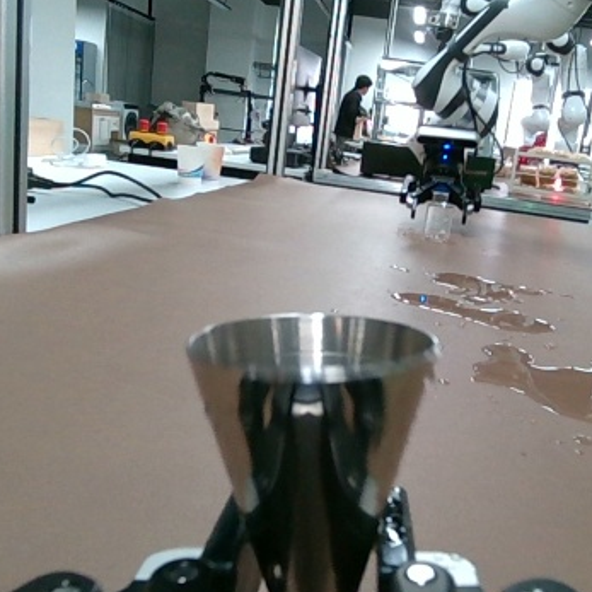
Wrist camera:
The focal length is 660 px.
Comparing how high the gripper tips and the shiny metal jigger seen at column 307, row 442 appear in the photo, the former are lower.
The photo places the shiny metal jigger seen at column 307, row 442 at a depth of 109 mm.
